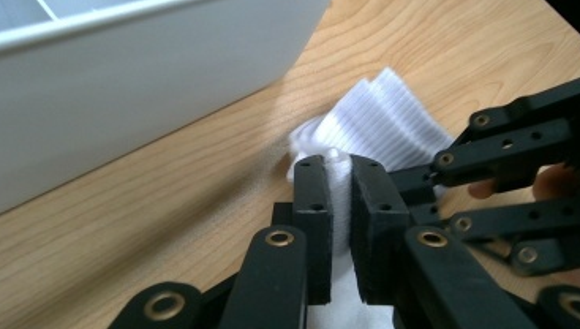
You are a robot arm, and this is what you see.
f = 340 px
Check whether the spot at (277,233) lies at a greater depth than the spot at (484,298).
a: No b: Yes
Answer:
b: Yes
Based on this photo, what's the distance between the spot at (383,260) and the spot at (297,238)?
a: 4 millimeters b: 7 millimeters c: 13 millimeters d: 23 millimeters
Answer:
d: 23 millimeters
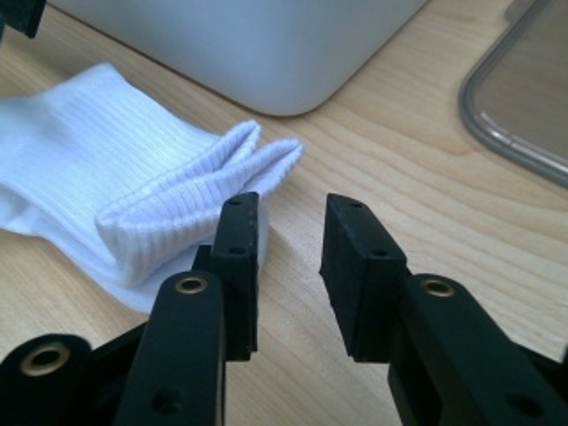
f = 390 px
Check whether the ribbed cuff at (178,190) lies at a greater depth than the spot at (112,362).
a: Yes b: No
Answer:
a: Yes
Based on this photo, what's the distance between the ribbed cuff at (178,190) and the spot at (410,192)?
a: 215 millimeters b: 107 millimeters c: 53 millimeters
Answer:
b: 107 millimeters
